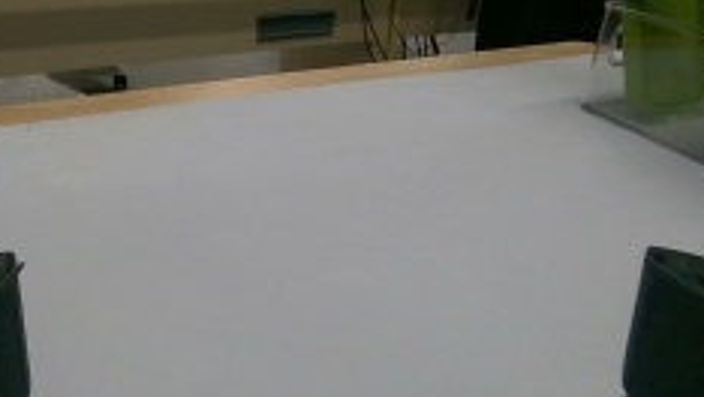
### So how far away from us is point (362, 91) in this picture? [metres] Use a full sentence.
The distance between the lens and point (362, 91) is 0.492 m.

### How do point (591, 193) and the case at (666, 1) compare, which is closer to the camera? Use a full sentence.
When point (591, 193) and the case at (666, 1) are compared by distance to the camera, the closer is point (591, 193).

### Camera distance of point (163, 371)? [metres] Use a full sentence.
The z-distance from the camera to point (163, 371) is 0.215 m.

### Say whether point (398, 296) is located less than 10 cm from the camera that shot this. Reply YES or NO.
NO

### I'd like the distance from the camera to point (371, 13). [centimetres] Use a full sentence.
Point (371, 13) lies at roughly 173.0 cm from the camera.

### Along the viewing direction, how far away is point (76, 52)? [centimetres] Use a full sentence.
The depth of point (76, 52) is 137.9 cm.

